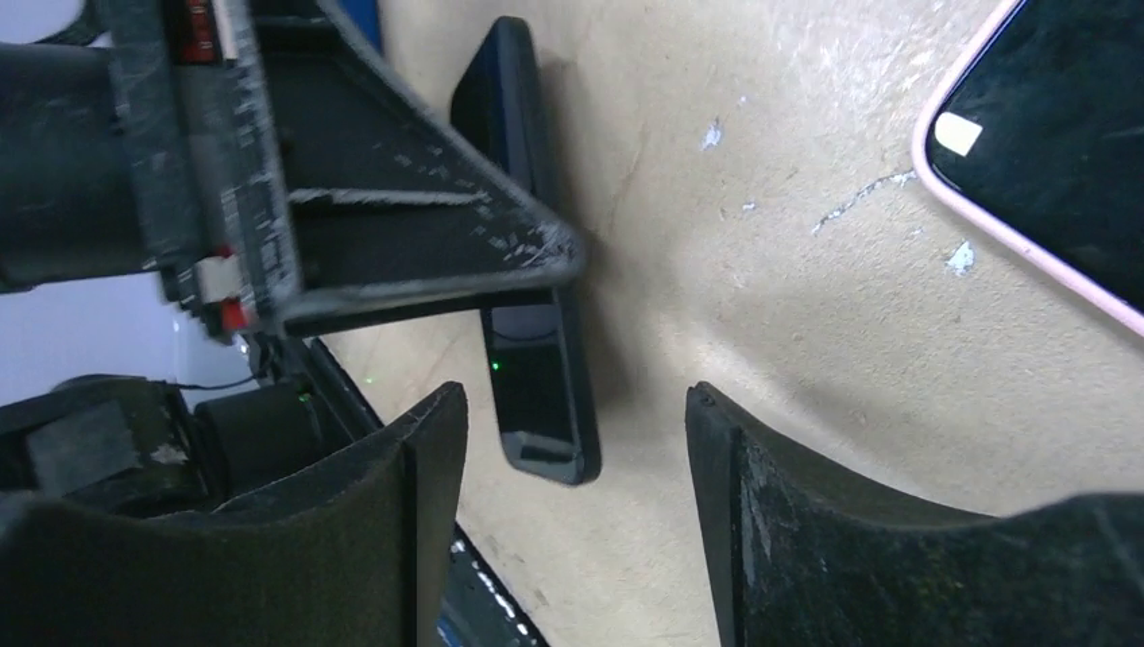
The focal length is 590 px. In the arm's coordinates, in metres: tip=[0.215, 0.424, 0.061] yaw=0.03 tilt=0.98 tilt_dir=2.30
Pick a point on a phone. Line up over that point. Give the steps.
Phone: pixel (1031, 124)
Spot straight below the gripper: (686, 357)
Gap right in the image ≈ 0.081 m
Gap up in the image ≈ 0.063 m
Image right, in the arm's axes = (cos(yaw), sin(yaw)) = (cos(0.03), sin(0.03)) = (1.000, 0.030)
Image up, in the arm's axes = (-sin(yaw), cos(yaw)) = (-0.030, 1.000)
Move = gap right × image right + gap up × image up = 0.081 × (1.000, 0.030) + 0.063 × (-0.030, 1.000) = (0.079, 0.065) m
Goal = tip + move = (0.215, 0.424) + (0.079, 0.065) = (0.294, 0.489) m
Length of the move = √(0.079² + 0.065²) = 0.102 m
Lined up before moving (within 0.02 m)? 0.102 ≥ 0.02, so no
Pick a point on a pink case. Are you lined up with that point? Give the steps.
Pink case: pixel (978, 216)
Spot straight below the gripper: (686, 357)
Gap right in the image ≈ 0.075 m
Gap up in the image ≈ 0.046 m
Image right, in the arm's axes = (cos(yaw), sin(yaw)) = (cos(0.03), sin(0.03)) = (1.000, 0.030)
Image up, in the arm's axes = (-sin(yaw), cos(yaw)) = (-0.030, 1.000)
Move = gap right × image right + gap up × image up = 0.075 × (1.000, 0.030) + 0.046 × (-0.030, 1.000) = (0.074, 0.048) m
Goal = tip + move = (0.215, 0.424) + (0.074, 0.048) = (0.289, 0.472) m
Length of the move = √(0.074² + 0.048²) = 0.088 m
Lined up (within 0.02 m)? 0.088 ≥ 0.02, so no
